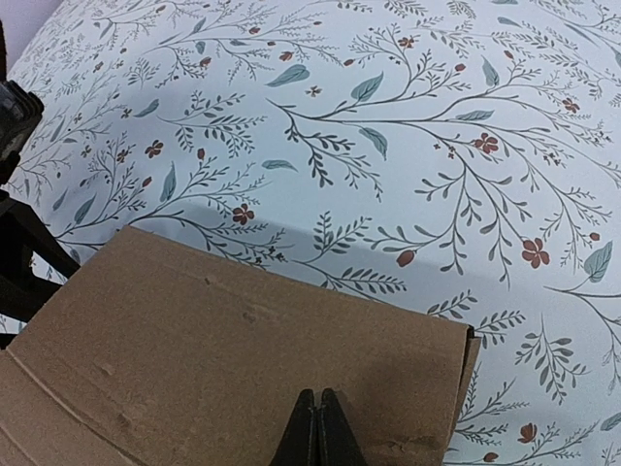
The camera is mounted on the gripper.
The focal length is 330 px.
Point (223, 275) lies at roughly 13.6 cm from the camera.
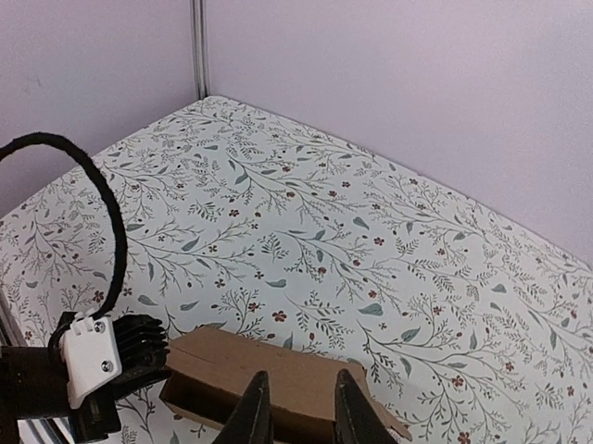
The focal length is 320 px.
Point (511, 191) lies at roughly 52.3 cm from the camera.
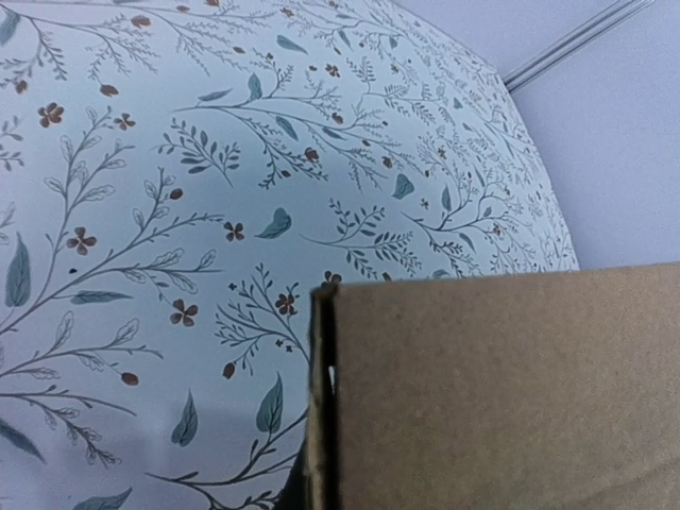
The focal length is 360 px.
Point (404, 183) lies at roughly 30.3 cm from the camera.
